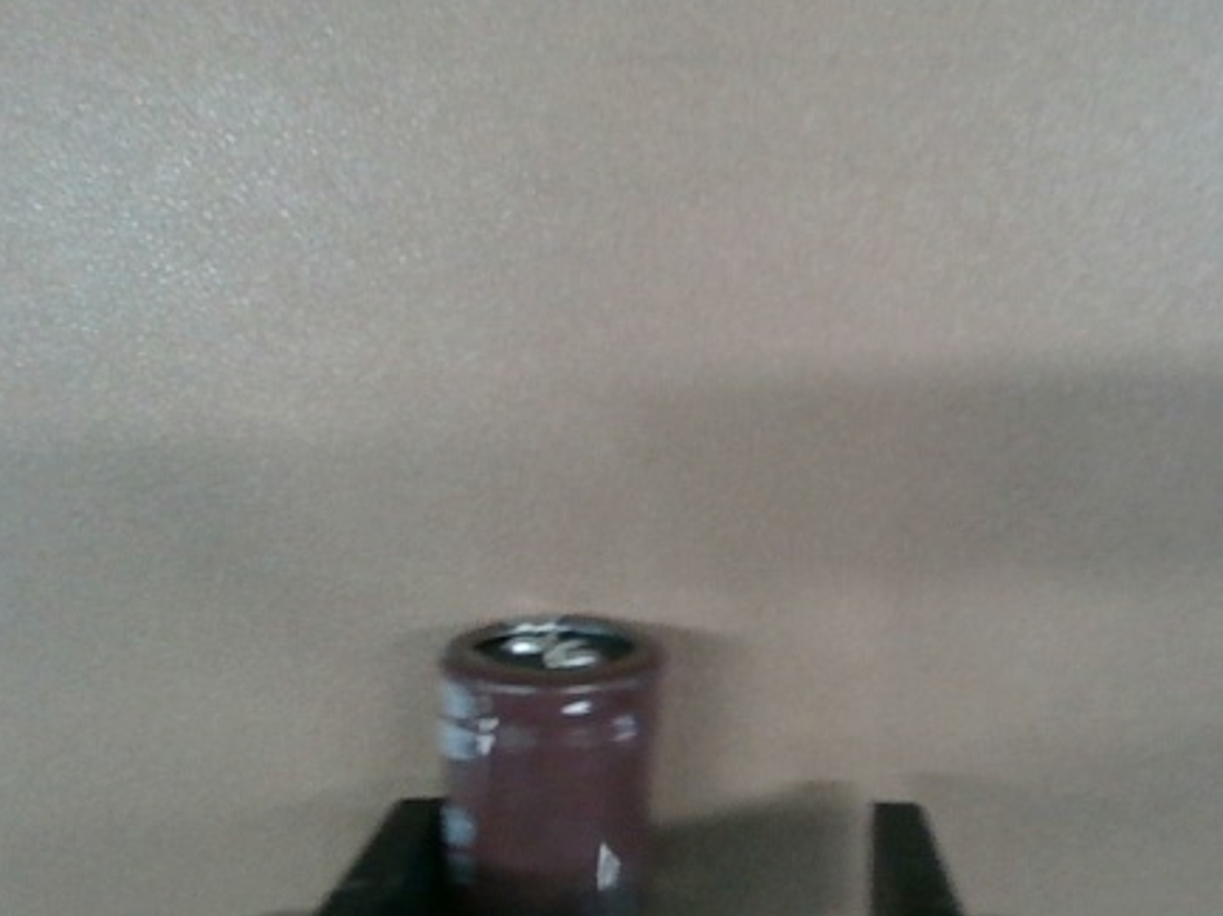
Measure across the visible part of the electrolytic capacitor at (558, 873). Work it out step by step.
Physical size ≈ 2.6 cm
Edges: (449, 873), (649, 873)
Size in pixels = 649 - 449 = 200 px
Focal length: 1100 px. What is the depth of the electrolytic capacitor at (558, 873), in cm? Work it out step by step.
Depth = focal length × physical size / size in pixels = 1100 × 2.6 / 200 = 14.3 cm
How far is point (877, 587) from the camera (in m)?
0.16
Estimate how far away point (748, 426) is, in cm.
15.8
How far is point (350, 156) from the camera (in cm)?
15.2
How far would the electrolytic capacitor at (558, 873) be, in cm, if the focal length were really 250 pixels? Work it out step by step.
Depth = focal length × physical size / size in pixels = 250 × 2.6 / 200 = 3.2 cm
